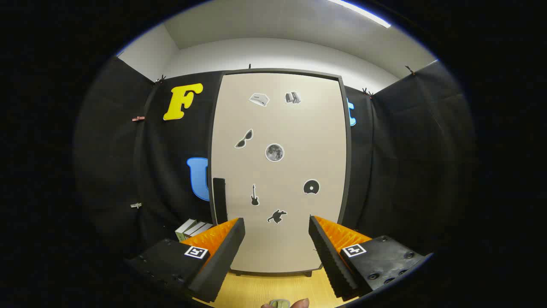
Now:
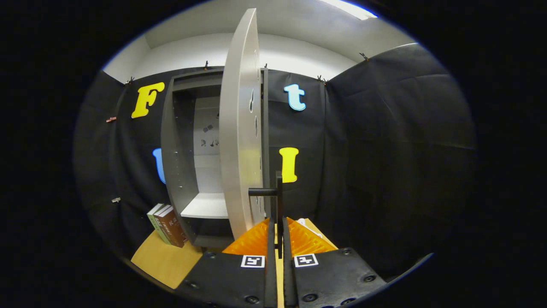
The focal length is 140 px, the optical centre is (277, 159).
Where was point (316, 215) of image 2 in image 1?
hidden
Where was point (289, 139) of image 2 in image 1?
hidden
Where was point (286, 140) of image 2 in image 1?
hidden
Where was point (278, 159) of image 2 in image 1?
hidden
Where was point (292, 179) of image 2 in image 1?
hidden
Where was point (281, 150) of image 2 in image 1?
hidden
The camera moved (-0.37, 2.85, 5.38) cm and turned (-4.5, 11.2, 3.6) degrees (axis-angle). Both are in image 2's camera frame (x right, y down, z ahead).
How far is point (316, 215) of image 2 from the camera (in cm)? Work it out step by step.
In image 1: hidden, so can't triangulate
Depth: about 135.3 cm
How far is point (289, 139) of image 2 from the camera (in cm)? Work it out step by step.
In image 1: hidden, so can't triangulate
Depth: about 123.4 cm
